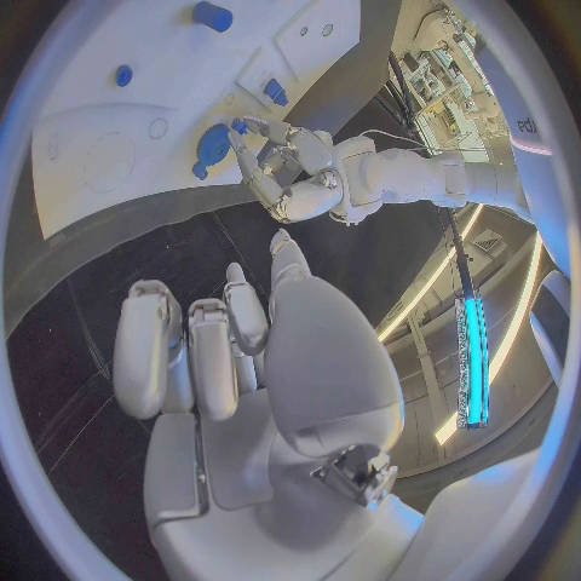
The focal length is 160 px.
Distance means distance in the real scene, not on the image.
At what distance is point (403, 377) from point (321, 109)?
110.92 inches

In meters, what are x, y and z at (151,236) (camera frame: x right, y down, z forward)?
(-0.597, -0.192, 0.574)

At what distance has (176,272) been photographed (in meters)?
0.66

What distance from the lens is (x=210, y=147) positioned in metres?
0.19

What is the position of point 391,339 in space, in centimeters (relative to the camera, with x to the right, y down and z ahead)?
(192.1, 71.7, 252.5)

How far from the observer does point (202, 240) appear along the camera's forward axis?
784 mm

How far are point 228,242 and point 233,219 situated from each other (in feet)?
0.37

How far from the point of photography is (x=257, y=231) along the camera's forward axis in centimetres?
88.6

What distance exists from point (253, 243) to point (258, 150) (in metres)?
0.60

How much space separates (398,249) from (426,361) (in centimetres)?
158.7

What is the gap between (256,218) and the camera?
0.86 meters

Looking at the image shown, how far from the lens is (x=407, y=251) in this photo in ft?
2.73

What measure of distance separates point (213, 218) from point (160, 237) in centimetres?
32.2

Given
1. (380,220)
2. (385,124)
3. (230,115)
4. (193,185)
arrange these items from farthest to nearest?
1. (380,220)
2. (385,124)
3. (193,185)
4. (230,115)

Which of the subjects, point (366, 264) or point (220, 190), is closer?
point (220, 190)

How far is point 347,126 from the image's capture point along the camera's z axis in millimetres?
534

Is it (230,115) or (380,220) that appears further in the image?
(380,220)

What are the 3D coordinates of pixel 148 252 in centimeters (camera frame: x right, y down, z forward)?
(-59.4, -13.1, 55.6)

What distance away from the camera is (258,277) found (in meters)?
0.96

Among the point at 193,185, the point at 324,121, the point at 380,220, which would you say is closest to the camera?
the point at 193,185

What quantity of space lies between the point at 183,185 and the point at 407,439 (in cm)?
298.4

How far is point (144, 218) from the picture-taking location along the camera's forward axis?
0.20m
